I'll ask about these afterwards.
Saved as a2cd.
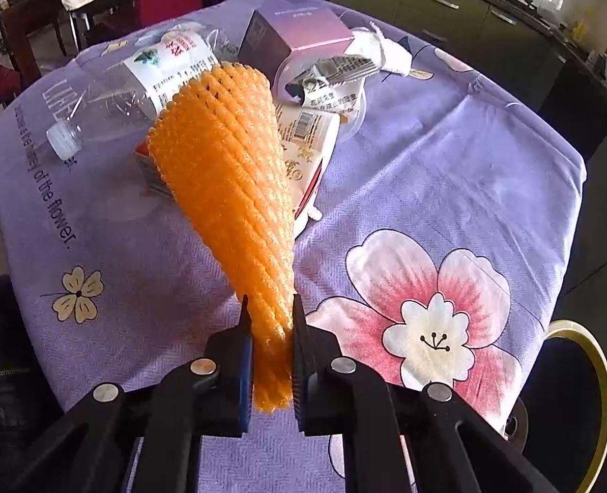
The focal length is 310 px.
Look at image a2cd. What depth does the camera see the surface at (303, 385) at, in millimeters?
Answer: 77
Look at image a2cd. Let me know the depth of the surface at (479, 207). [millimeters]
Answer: 215
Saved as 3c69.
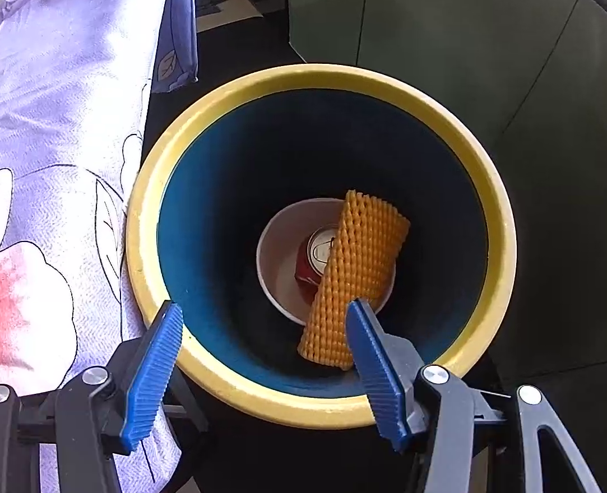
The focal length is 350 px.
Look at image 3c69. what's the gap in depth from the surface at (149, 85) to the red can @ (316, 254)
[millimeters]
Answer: 90
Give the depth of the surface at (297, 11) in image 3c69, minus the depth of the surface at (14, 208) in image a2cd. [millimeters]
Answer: 744
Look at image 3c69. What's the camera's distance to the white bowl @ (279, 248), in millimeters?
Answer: 344
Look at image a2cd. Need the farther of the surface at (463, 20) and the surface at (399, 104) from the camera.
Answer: surface at (463, 20)
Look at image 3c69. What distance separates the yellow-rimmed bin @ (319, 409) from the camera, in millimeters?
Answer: 148
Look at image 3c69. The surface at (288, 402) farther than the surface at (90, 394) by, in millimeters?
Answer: 86
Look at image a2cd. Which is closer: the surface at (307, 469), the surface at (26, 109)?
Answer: surface at (307, 469)
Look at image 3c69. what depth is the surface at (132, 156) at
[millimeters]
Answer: 183
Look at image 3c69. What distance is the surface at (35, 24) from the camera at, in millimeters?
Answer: 198
